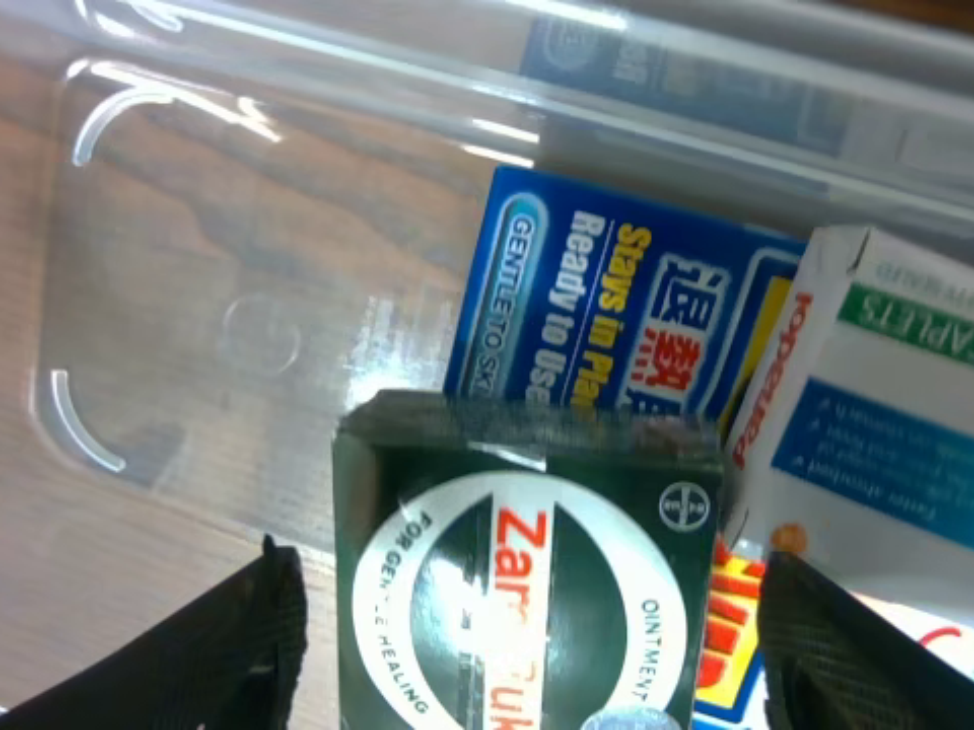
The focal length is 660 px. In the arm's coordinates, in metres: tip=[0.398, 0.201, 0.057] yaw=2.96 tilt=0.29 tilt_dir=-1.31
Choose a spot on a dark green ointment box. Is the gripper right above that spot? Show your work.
Dark green ointment box: at (528, 578)
Where the gripper would land: (537, 578)
Offset right in the picture ≈ -0.001 m
Offset up in the picture ≈ 0.000 m
Picture right, in the arm's axes = (cos(yaw), sin(yaw)) = (cos(2.96), sin(2.96)) = (-0.984, 0.181)
Picture up, in the arm's axes = (-sin(yaw), cos(yaw)) = (-0.181, -0.984)
Move = offset right · picture right + offset up · picture up = -0.001 · (-0.984, 0.181) + 0.000 · (-0.181, -0.984) = (0.001, 0.000) m
Target = tip + move = (0.398, 0.201) + (0.001, 0.000) = (0.399, 0.201) m
Distance to move = √(0.001² + 0.000²) = 0.001 m
Lined up (within 0.02 m)? 0.001 < 0.02, so yes
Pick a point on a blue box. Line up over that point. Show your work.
Blue box: at (597, 305)
Where the gripper would land: (537, 578)
Offset right in the picture ≈ 0.008 m
Offset up in the picture ≈ 0.041 m
Picture right, in the arm's axes = (cos(yaw), sin(yaw)) = (cos(2.96), sin(2.96)) = (-0.984, 0.181)
Picture up, in the arm's axes = (-sin(yaw), cos(yaw)) = (-0.181, -0.984)
Move = offset right · picture right + offset up · picture up = 0.008 · (-0.984, 0.181) + 0.041 · (-0.181, -0.984) = (-0.015, -0.039) m
Target = tip + move = (0.398, 0.201) + (-0.015, -0.039) = (0.383, 0.162) m
Distance to move = √((-0.015)² + (-0.039)²) = 0.042 m
Already lined up (within 0.02 m)? 0.042 ≥ 0.02, so no
